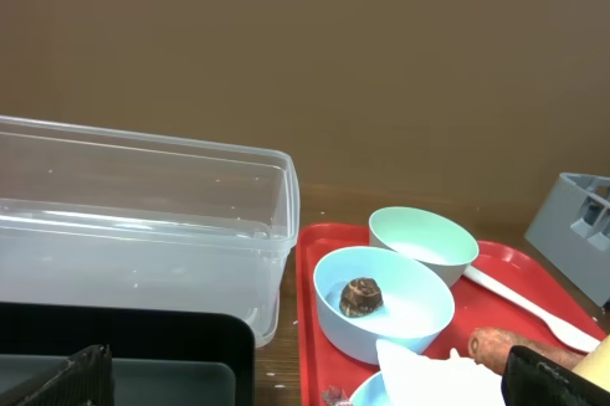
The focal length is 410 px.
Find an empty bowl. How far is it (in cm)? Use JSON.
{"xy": [423, 242], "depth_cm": 47.5}
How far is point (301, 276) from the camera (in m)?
0.40
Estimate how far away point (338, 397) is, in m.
0.26
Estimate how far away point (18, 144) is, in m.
0.39
